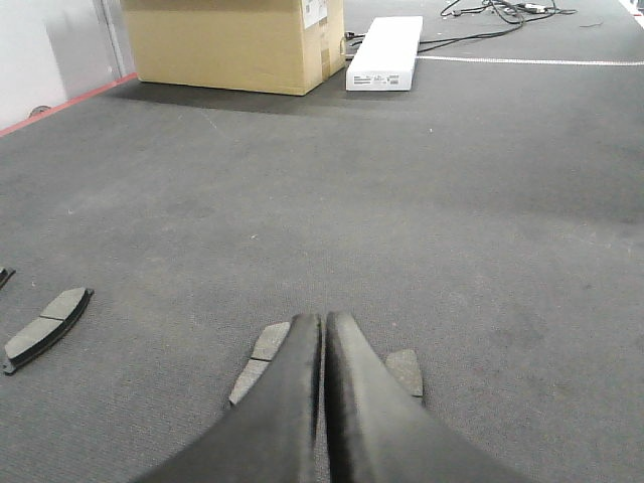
As for the point at [152, 302] and the point at [6, 52], the farther away is the point at [6, 52].
As for the point at [175, 288] and the point at [384, 145], the farther away is the point at [384, 145].
As for the point at [512, 72] and the point at [482, 414], the farther away is the point at [512, 72].
Seen from the camera, the point at [588, 342] lies at a depth of 0.441 m.
The estimated distance from the point at [152, 302] to the point at [175, 288] is 0.028 m.
Taking depth into account, the point at [512, 72] and the point at [482, 414] are 0.950 m apart.
The straight-line distance between the point at [6, 52] and the point at [588, 342] is 1.151 m.
